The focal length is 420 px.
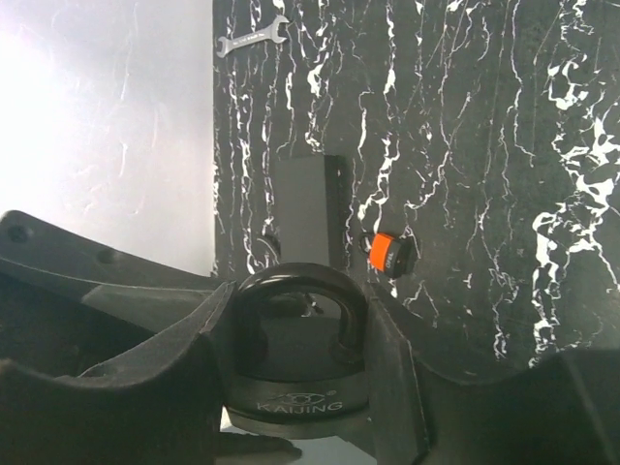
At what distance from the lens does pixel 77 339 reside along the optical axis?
171 mm

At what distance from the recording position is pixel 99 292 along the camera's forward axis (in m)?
0.167

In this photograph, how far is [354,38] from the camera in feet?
1.713

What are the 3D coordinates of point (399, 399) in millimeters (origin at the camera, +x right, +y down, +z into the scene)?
(19, 35, 88)

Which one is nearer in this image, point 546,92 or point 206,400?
point 206,400

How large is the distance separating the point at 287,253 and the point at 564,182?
0.369 metres

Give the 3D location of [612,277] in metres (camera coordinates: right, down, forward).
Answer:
(0.261, 0.039, 0.359)

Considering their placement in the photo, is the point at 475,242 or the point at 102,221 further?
the point at 102,221

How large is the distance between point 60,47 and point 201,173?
301mm

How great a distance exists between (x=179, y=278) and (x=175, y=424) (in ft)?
0.342

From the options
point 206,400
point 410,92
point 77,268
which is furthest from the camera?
point 410,92

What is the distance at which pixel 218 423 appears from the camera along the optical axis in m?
0.104

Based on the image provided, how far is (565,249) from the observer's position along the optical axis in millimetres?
382

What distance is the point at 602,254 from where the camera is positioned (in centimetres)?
36.2

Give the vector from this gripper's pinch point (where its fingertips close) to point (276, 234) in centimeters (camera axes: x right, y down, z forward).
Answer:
(-5.1, -1.7, 52.6)

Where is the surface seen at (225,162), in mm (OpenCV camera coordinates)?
(-152, -126, 755)

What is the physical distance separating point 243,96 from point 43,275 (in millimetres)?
586

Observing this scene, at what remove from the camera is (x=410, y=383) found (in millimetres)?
79

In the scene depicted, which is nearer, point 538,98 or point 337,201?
point 538,98

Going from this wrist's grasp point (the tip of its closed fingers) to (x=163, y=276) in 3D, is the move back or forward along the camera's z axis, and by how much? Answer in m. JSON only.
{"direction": "forward", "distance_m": 0.022}

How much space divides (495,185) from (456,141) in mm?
62

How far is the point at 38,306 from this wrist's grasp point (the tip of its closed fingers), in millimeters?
107

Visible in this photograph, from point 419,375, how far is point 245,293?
7.5cm

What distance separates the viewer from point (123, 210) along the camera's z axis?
745 millimetres

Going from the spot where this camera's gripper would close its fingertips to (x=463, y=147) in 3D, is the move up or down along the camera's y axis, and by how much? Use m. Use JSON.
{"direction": "up", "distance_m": 0.109}

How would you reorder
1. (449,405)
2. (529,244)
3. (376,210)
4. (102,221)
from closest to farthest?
(449,405), (529,244), (376,210), (102,221)

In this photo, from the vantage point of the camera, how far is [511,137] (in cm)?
40.4
